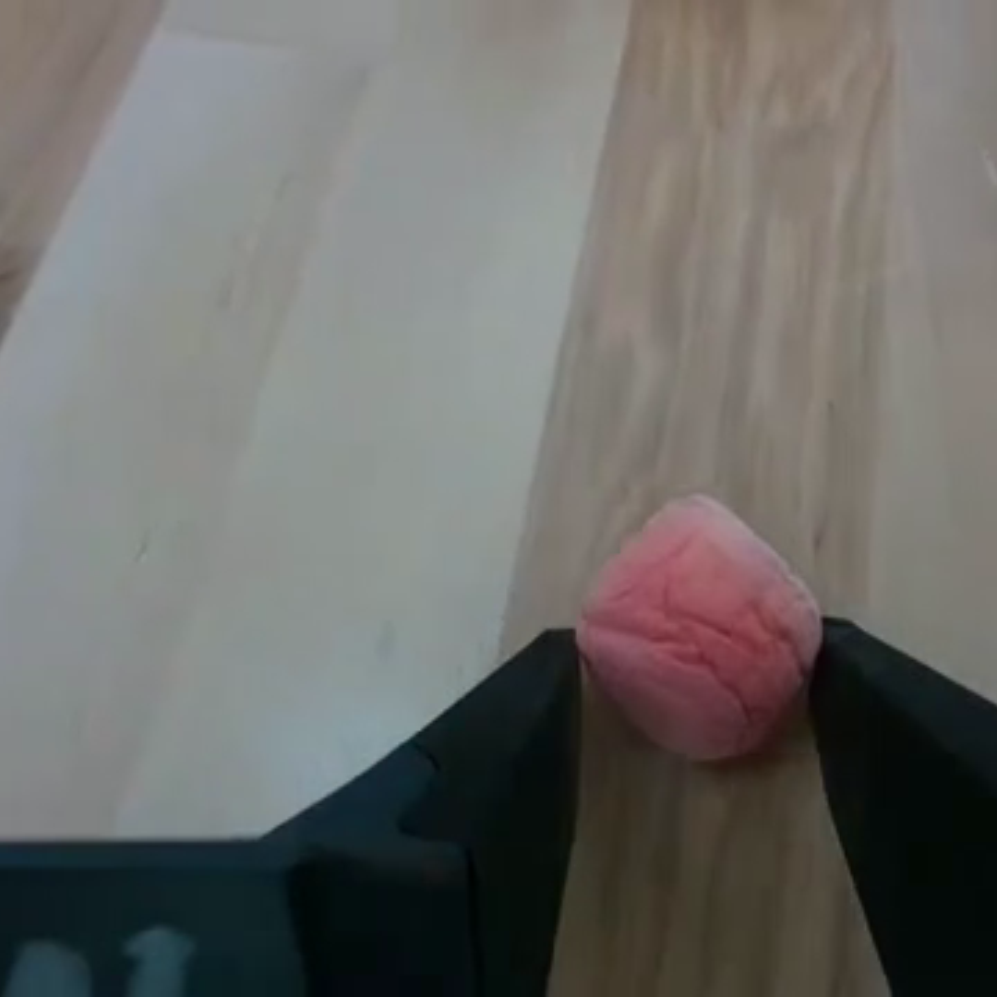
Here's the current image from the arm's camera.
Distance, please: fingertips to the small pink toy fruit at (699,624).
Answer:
0.4 in
